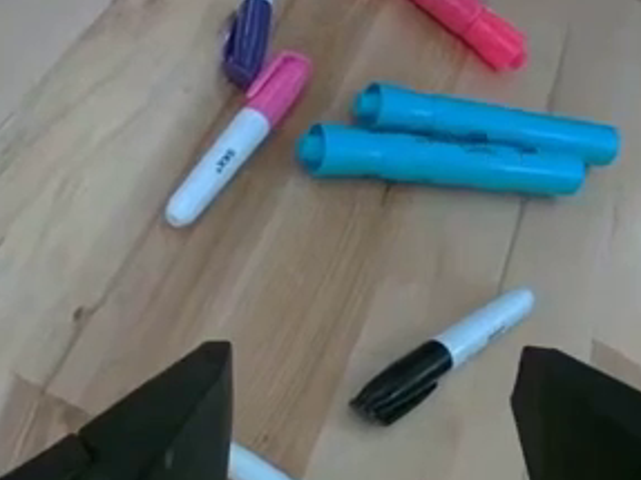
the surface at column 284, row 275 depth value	0.239 metres
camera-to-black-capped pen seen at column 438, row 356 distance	0.234 metres
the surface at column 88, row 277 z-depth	0.213 metres
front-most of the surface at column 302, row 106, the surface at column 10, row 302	The surface at column 10, row 302
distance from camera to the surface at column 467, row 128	0.283 metres
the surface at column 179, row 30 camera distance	0.268 metres
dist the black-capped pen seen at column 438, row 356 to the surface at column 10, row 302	0.131 metres
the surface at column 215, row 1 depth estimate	0.281 metres
